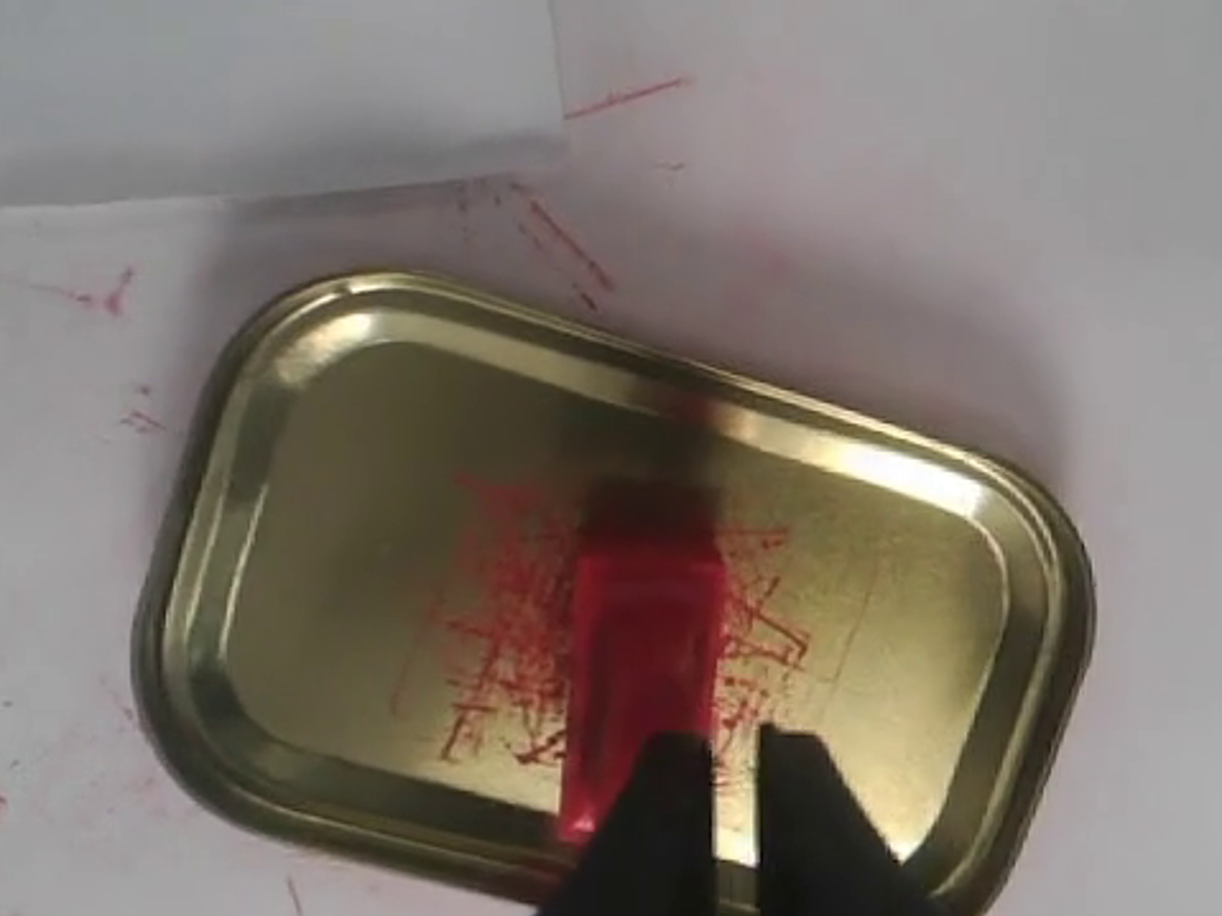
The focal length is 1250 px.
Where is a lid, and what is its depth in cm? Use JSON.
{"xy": [192, 575], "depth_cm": 17.8}
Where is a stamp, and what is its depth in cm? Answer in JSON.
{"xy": [646, 608], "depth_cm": 17.1}
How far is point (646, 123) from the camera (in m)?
0.18
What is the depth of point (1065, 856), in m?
0.20
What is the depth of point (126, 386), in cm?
17.9
